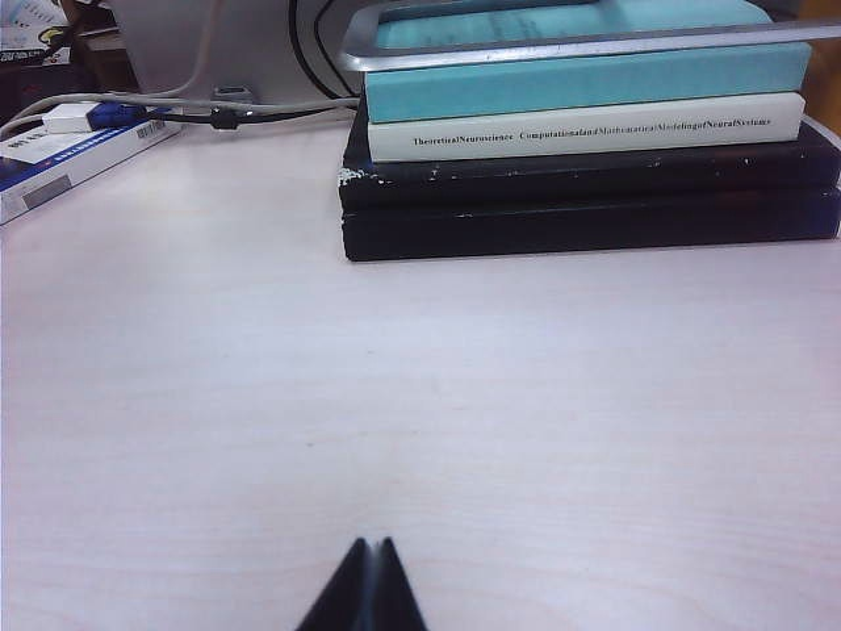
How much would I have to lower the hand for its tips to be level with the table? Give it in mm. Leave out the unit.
115
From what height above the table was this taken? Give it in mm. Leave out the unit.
203
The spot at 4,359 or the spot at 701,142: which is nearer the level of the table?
spot at 4,359
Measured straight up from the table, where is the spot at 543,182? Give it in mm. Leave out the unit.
42
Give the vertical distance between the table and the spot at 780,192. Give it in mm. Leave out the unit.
31
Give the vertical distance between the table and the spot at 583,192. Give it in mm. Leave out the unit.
34
